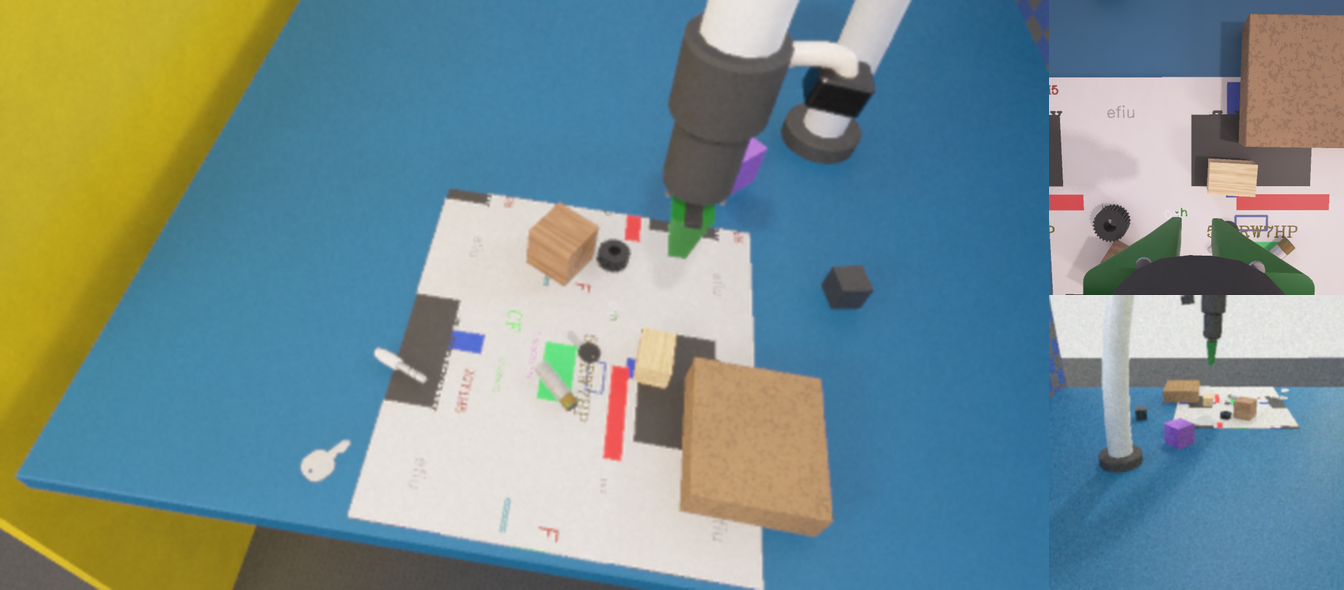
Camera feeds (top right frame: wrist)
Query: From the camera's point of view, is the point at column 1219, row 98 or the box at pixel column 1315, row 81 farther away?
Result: the point at column 1219, row 98
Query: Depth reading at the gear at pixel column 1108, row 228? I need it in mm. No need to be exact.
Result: 285 mm
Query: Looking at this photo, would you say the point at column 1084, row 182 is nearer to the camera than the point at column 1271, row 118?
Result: no
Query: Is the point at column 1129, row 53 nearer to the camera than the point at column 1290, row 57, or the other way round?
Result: the point at column 1290, row 57
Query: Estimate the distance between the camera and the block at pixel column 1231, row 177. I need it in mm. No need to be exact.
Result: 264 mm
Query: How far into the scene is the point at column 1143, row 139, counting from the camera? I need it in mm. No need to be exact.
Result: 286 mm
